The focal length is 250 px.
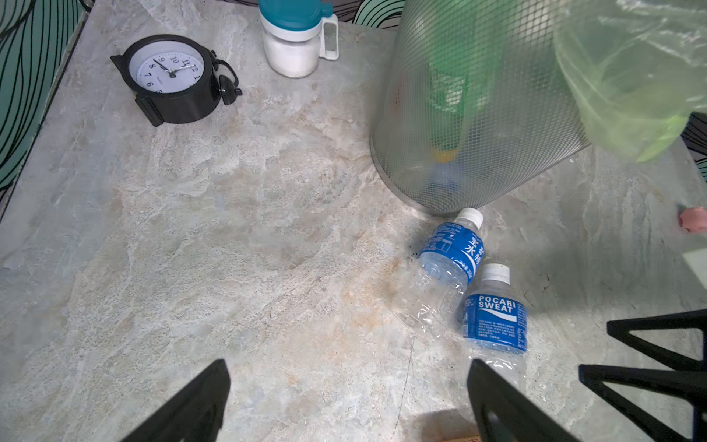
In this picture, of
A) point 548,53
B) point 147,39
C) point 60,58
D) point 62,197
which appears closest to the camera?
point 548,53

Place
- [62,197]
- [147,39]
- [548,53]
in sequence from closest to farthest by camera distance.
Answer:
1. [548,53]
2. [62,197]
3. [147,39]

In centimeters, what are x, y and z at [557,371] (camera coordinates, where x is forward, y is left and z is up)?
(31.7, -26.8, -17.3)

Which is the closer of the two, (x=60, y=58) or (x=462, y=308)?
(x=462, y=308)

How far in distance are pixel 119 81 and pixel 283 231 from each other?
30.3 centimetres

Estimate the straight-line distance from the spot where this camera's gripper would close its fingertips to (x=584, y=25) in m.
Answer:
0.193

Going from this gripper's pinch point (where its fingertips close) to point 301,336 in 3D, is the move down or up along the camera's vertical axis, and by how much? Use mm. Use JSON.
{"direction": "down", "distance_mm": 64}

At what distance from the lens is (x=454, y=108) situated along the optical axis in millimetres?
222

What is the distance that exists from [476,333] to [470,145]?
18.2 centimetres

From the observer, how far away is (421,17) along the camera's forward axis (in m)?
0.203

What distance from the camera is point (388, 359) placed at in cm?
28.8

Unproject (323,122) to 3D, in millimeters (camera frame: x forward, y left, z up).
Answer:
(379, 38, 149)

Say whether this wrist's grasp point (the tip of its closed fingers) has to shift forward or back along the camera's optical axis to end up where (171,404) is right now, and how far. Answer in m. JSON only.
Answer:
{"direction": "back", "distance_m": 0.025}

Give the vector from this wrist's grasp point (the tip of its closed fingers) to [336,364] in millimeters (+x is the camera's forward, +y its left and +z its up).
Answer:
(183, 12, -92)

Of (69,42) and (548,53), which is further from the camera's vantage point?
(69,42)

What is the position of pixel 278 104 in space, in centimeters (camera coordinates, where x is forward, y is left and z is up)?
(37.5, 10.6, 17.3)

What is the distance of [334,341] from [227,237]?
0.172 meters

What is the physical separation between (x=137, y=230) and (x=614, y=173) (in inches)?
29.82

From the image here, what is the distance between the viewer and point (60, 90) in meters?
0.322

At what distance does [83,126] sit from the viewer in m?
0.312

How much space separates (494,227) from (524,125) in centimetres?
20.9

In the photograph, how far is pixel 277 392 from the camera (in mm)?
259

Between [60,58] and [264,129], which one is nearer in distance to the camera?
[264,129]

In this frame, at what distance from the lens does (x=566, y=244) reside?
38.5 cm

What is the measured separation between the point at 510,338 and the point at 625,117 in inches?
7.82

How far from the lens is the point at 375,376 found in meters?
0.280

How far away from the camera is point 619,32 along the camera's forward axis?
120mm
